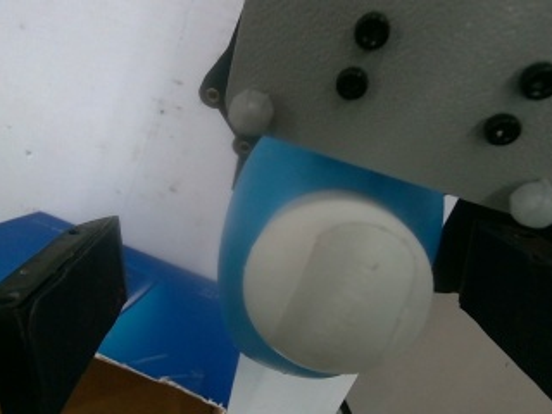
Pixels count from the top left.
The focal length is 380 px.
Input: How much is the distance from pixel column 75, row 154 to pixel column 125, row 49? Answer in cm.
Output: About 11.6 cm
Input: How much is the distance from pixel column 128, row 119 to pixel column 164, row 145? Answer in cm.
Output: About 4.3 cm
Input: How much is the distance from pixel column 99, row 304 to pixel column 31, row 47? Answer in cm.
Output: About 37.4 cm
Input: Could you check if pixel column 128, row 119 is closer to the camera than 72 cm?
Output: Yep
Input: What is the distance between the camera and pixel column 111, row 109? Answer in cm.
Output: About 35.8 cm
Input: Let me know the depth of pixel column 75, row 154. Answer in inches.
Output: About 14.5 in
